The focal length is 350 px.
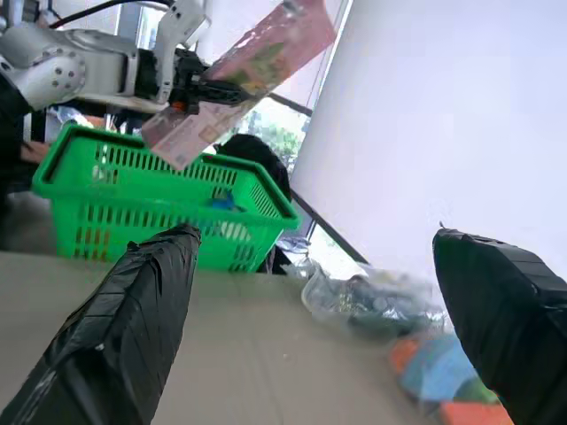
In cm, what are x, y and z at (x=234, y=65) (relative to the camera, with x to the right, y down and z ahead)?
(-5.2, -17.0, 40.1)

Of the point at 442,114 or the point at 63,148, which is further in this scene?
the point at 442,114

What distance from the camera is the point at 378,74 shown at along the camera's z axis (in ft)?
3.691

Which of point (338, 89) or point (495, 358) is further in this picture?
point (338, 89)

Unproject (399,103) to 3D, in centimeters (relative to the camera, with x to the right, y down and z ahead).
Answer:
(36.2, -32.9, 105.0)

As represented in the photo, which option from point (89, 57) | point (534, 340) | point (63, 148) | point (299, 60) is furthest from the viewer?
point (63, 148)

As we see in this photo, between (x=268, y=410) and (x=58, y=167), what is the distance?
17.35 inches

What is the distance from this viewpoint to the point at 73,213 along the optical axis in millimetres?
481

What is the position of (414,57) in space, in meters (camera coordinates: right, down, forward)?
(0.394, -0.452, 1.013)

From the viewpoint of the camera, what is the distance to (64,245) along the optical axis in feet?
1.662

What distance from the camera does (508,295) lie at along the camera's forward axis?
6.8cm

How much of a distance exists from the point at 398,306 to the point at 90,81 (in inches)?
21.38

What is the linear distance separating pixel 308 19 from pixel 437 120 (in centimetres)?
67.0

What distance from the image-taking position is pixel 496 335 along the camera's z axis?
73 mm

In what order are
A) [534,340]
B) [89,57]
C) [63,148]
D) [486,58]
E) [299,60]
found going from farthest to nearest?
[486,58], [63,148], [299,60], [89,57], [534,340]

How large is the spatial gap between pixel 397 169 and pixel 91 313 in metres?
1.060

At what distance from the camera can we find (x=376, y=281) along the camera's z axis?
63.5 cm

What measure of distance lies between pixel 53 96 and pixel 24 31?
0.188 feet

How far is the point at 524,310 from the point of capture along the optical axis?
0.212 ft

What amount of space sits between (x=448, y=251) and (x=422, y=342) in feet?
1.707

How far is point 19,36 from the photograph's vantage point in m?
0.315

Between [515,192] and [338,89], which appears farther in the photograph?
[338,89]

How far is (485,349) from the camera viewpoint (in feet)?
0.250
